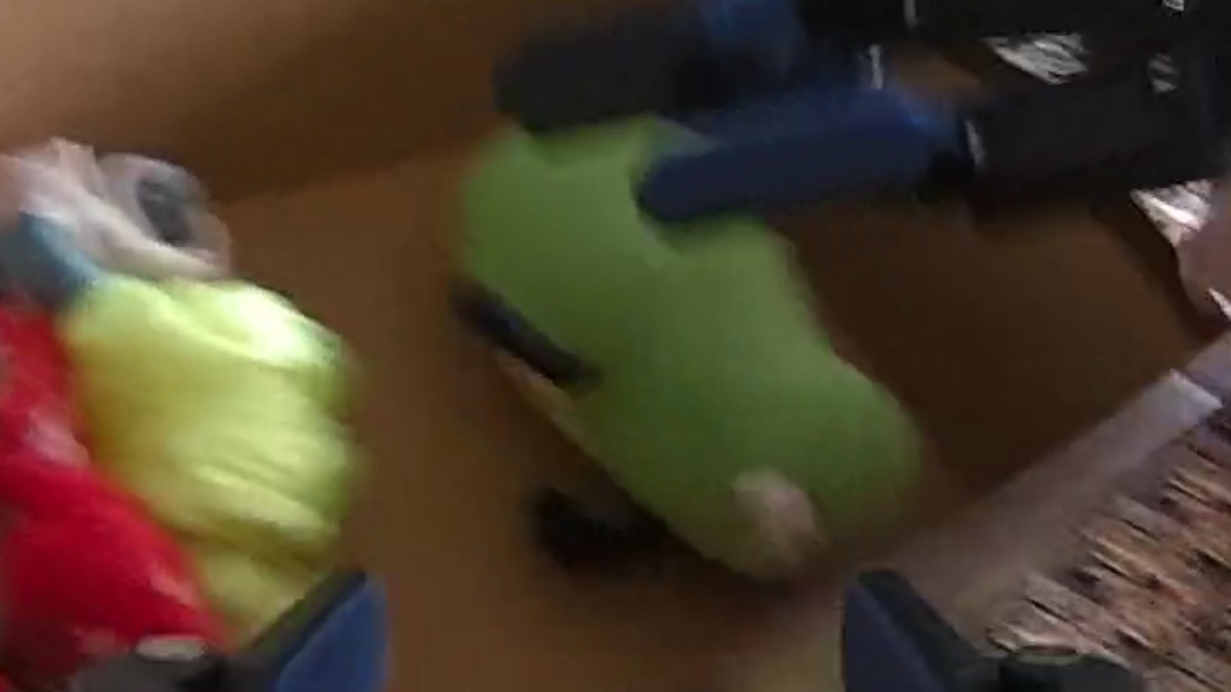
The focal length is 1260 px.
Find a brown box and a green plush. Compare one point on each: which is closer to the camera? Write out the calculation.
Brown box: at (286, 22), depth ≈ 31.6 cm
Green plush: at (682, 359), depth ≈ 27.9 cm
Compare the depths: 27.9 < 31.6
Closer: green plush
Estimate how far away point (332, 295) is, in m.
0.339
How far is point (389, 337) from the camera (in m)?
0.336
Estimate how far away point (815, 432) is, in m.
0.280
